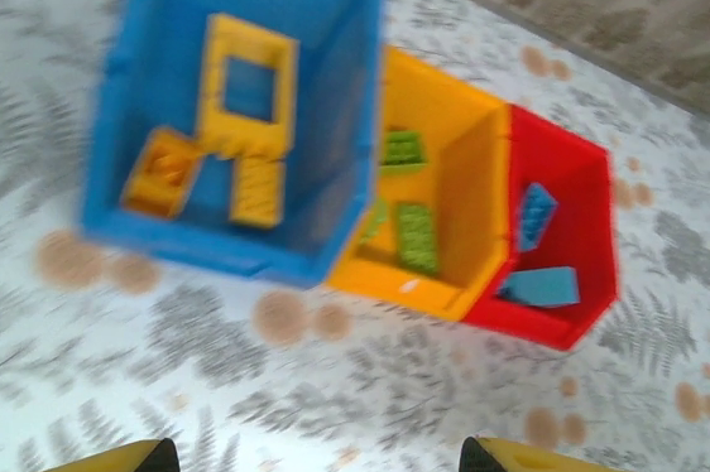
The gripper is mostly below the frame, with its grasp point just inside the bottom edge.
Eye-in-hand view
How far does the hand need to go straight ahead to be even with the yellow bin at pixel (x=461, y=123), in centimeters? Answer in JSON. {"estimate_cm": 36.5}
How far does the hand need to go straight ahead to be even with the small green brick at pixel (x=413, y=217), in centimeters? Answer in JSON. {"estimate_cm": 33.0}
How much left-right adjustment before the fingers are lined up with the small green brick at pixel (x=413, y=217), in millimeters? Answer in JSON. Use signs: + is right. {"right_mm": 85}
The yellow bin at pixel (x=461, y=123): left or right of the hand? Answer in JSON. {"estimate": "right"}
